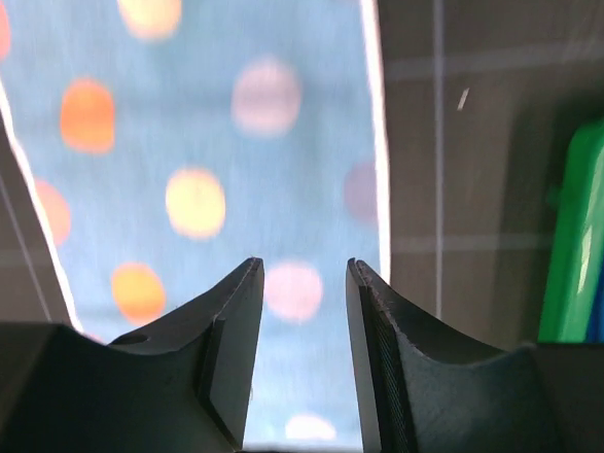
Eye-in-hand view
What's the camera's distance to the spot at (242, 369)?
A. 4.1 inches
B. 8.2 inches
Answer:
A. 4.1 inches
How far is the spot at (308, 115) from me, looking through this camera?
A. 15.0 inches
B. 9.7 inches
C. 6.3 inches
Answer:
B. 9.7 inches
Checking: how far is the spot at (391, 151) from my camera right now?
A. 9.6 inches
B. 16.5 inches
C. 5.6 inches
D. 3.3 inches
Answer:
A. 9.6 inches
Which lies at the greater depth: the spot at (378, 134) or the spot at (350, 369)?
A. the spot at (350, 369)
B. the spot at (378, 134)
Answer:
A. the spot at (350, 369)
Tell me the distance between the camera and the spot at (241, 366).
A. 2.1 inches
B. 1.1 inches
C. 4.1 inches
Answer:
C. 4.1 inches
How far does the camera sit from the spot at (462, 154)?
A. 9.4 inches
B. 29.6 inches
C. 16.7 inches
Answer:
A. 9.4 inches
